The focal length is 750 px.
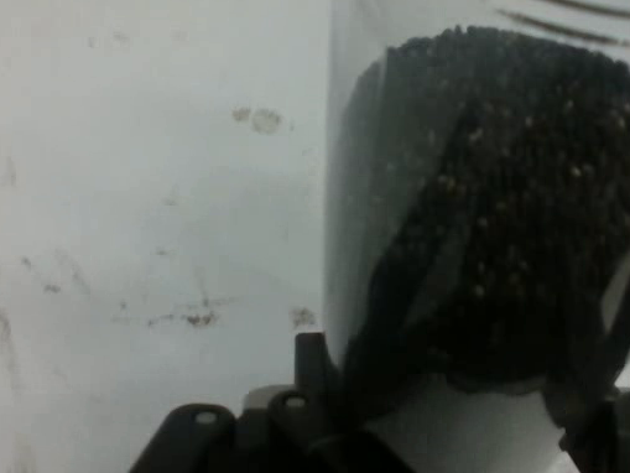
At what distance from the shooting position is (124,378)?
0.24 m

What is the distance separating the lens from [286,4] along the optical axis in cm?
35.1

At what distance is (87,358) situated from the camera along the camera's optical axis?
245mm

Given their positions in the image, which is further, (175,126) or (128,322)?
(175,126)

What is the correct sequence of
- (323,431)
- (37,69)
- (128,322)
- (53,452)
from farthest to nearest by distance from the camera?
1. (37,69)
2. (128,322)
3. (53,452)
4. (323,431)

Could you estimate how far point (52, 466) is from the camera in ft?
0.74

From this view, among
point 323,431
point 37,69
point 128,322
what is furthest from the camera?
point 37,69

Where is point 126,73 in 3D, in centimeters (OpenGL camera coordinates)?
(-8.1, 7.0, -32.2)

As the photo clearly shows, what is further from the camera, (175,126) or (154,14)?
(154,14)

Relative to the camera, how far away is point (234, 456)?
0.13m

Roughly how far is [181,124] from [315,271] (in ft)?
0.29

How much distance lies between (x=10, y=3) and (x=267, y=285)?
0.20m

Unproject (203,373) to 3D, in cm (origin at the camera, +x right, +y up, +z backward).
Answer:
(-3.6, -4.4, -24.2)

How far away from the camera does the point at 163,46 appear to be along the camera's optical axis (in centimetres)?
33.2

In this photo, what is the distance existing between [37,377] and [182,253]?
63 millimetres

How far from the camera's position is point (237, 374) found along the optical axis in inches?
9.54

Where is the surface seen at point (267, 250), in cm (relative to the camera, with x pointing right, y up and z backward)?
(-1.7, -0.5, -27.1)

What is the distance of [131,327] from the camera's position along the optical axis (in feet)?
0.83

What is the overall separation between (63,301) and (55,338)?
0.01 metres

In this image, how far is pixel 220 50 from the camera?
1.090 feet

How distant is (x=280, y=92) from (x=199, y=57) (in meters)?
0.04

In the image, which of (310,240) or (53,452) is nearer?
(53,452)

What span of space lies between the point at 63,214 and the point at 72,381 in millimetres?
68
